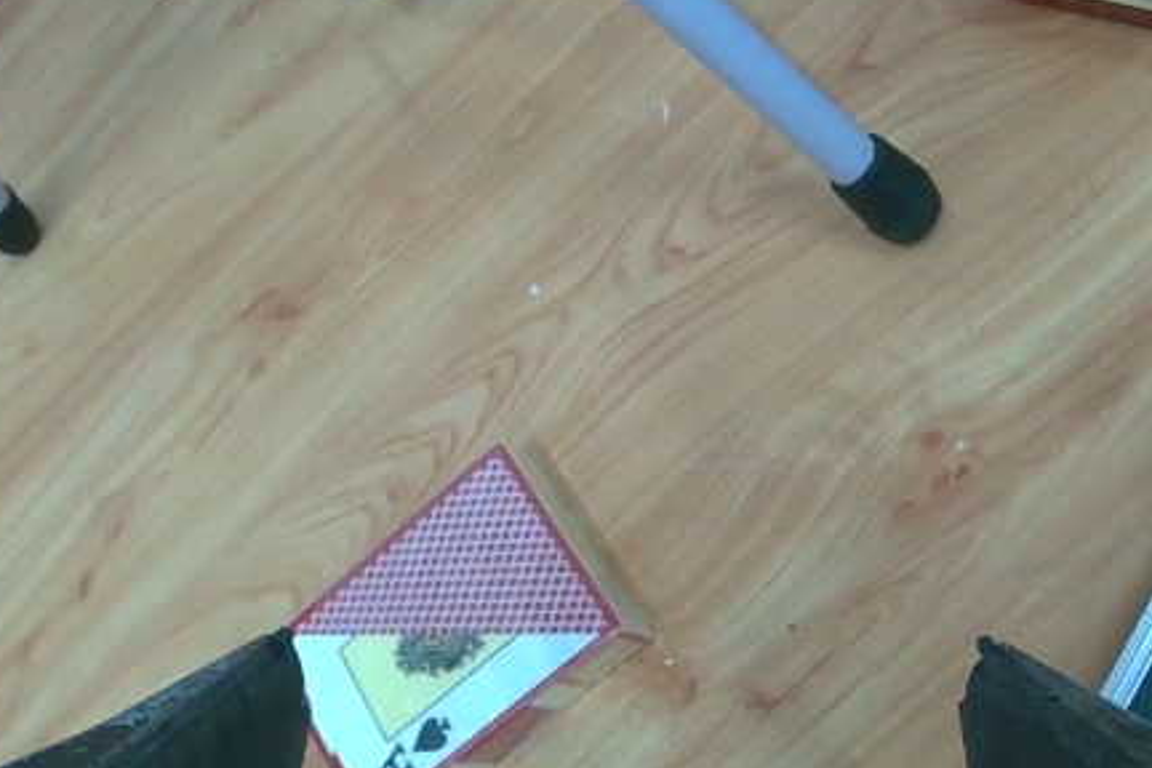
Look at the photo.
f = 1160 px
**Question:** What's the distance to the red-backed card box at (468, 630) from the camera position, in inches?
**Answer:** 12.0 inches.

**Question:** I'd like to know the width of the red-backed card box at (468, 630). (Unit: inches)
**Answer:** 2.6 inches.

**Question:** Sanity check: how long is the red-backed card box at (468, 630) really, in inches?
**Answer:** 3.7 inches.

